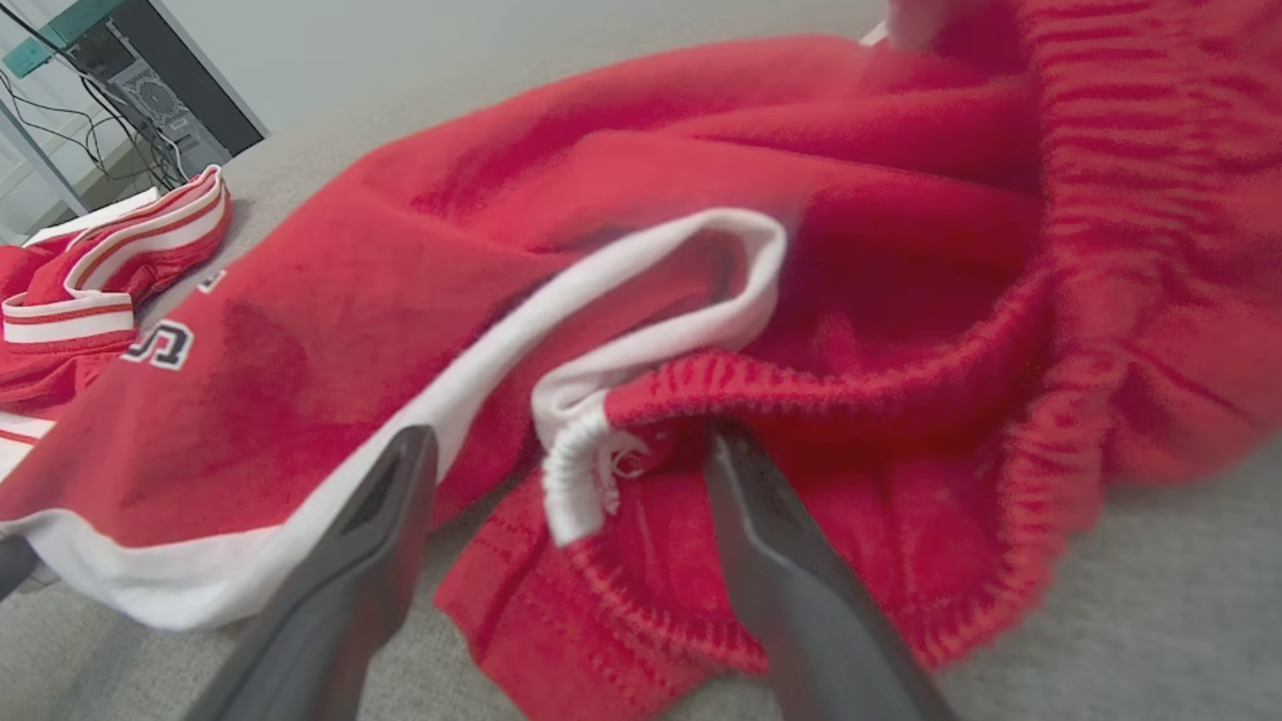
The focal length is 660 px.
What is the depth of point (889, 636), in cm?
6.5
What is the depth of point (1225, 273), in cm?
7.0
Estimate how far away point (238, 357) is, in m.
0.11
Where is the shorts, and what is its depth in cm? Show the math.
Position in the image: (779, 196)
Edges: (633, 60), (945, 665)
Apparent span = √((945 - 633)² + (665 - 60)²) = 681 px
Real span ≈ 9.8 cm
Depth = focal length · real span / apparent span = 660 · 9.8 / 681 = 9.5 cm
